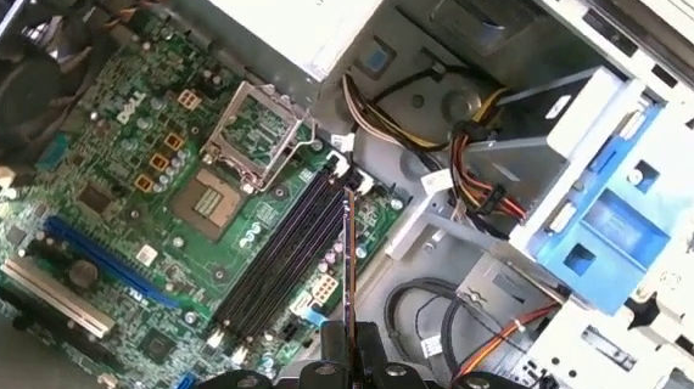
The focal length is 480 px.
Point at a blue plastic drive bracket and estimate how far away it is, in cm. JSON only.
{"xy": [614, 219], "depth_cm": 20.5}
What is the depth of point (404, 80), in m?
0.351
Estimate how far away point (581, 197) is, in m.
0.205
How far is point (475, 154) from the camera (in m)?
0.303
